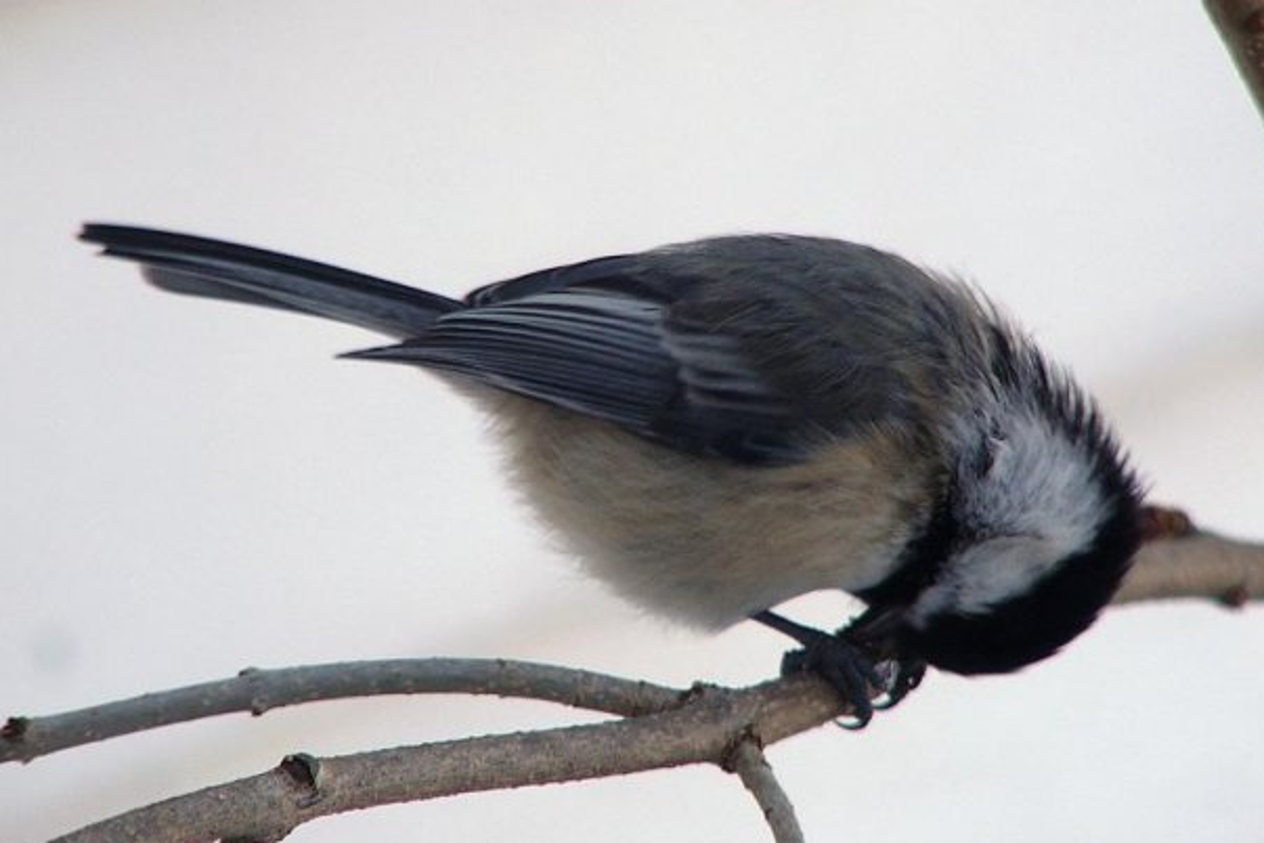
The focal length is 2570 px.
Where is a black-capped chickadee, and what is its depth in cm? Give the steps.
Pixel: (759, 435)
Endpoints: (89, 225), (1128, 552)
Size in the image = √((1128 − 89)² + (552 − 225)²) = 1089 px
Physical size ≈ 12.2 cm
Depth = focal length × physical size ÷ size in the image = 2570 × 12.2 ÷ 1089 = 28.8 cm
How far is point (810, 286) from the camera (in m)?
0.296
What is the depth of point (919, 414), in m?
0.283
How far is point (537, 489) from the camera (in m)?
0.301
